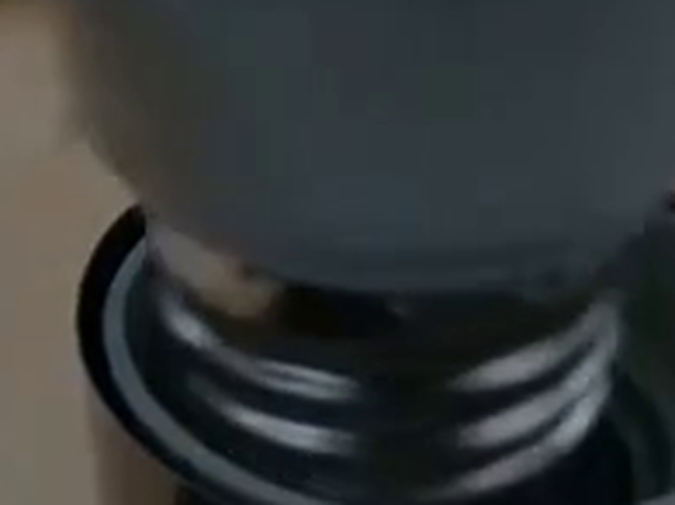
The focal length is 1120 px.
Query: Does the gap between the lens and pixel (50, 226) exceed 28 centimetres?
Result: nope
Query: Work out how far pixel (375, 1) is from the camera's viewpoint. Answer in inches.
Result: around 1.8 inches
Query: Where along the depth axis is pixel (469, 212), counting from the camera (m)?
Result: around 0.052 metres
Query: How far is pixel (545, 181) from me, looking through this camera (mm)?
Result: around 51 millimetres
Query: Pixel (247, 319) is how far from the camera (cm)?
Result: around 6.0 centimetres
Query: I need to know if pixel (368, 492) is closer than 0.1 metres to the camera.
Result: yep
